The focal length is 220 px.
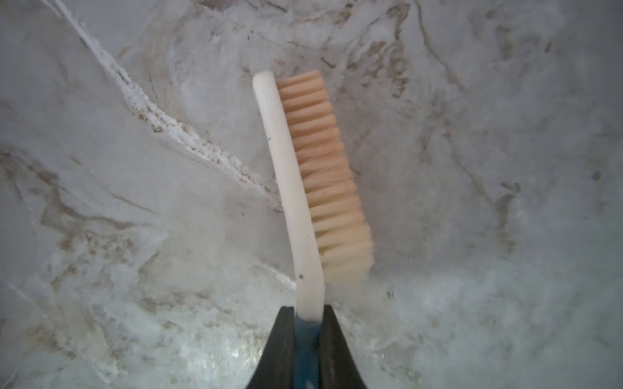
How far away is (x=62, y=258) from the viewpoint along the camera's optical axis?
13.1 centimetres

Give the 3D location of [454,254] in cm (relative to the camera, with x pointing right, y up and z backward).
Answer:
(7.7, -3.0, -11.3)

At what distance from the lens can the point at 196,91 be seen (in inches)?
4.74

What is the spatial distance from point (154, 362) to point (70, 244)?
83 mm

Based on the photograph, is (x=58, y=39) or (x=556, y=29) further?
(x=58, y=39)

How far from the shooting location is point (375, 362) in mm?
119

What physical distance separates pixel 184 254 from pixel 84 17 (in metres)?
0.138

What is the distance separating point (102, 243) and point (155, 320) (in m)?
0.053

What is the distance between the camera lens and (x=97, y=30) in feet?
0.405

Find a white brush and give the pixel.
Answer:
(303, 189)

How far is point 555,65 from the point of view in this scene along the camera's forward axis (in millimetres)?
106

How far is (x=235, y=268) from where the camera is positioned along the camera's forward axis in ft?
0.403

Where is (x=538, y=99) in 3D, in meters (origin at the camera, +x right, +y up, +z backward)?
(0.114, 0.043, -0.107)

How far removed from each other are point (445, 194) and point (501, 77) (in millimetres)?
60

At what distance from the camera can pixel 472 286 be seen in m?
0.113

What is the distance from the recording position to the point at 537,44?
10.6cm
